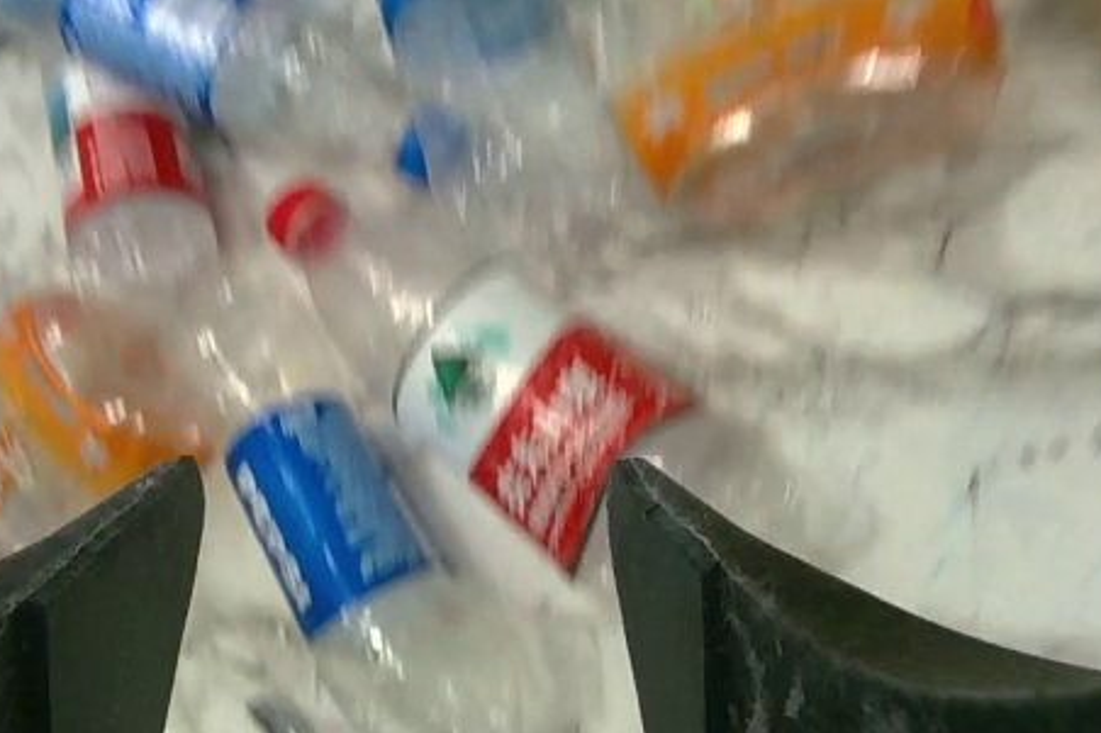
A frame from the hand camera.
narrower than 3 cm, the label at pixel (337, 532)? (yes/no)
No
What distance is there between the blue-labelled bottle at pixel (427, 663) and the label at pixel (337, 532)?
The direct distance between the blue-labelled bottle at pixel (427, 663) and the label at pixel (337, 532) works out to 7.3 cm.
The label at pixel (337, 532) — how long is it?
In the real world, the longest dimension of the label at pixel (337, 532) is about 7.5 cm.
